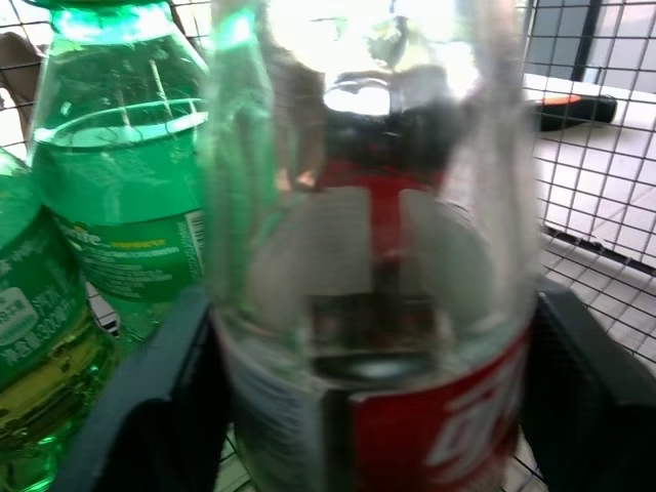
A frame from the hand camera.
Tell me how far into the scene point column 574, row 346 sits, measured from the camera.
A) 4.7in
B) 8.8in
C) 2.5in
C) 2.5in

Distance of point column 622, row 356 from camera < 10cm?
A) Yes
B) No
A) Yes

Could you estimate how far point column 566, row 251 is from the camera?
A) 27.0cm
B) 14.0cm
A) 27.0cm

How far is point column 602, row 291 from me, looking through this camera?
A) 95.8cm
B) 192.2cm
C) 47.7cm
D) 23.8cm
D) 23.8cm

